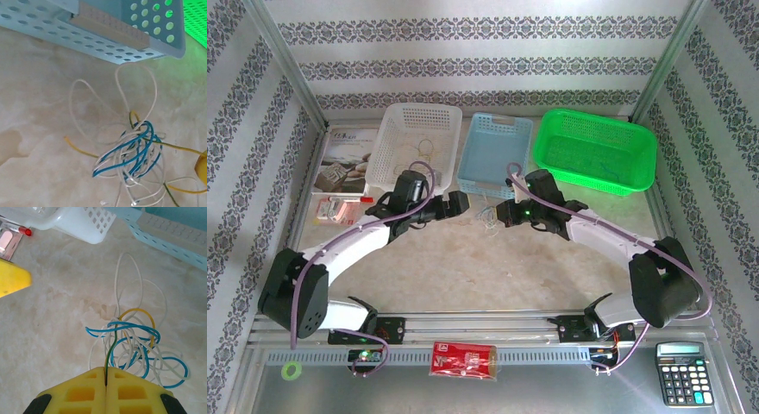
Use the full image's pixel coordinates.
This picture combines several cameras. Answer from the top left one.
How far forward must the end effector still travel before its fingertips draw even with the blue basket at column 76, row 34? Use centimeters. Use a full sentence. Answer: The gripper's remaining advance to be level with the blue basket at column 76, row 34 is 15.8 cm.
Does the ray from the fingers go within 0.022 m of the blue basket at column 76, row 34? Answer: No.
